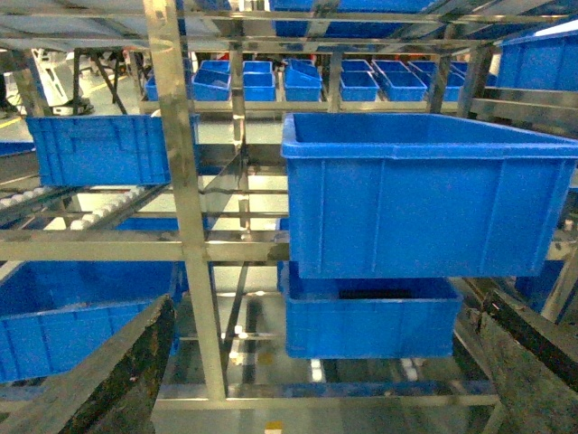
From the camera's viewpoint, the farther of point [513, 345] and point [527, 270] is point [527, 270].
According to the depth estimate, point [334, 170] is 0.39 m from the camera.
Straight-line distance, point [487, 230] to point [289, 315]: 0.52 m.
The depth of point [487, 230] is 0.44 m.
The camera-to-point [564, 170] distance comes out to 0.41 m.
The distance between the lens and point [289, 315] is 0.85 m.
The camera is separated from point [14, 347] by 0.77 m.
